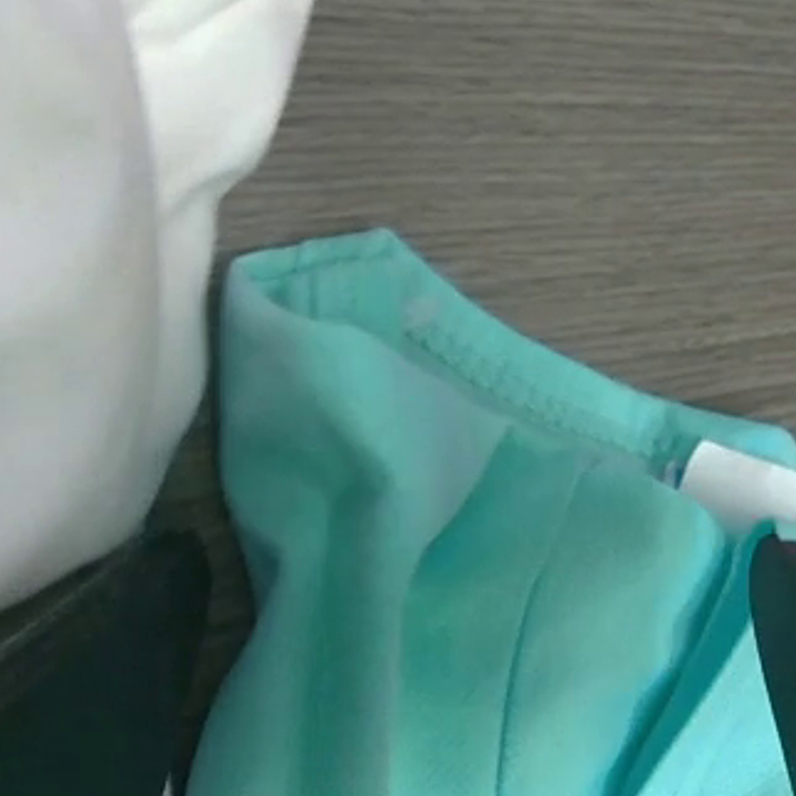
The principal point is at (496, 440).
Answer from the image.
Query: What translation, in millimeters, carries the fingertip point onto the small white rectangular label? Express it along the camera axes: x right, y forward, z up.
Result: (56, 51, 8)
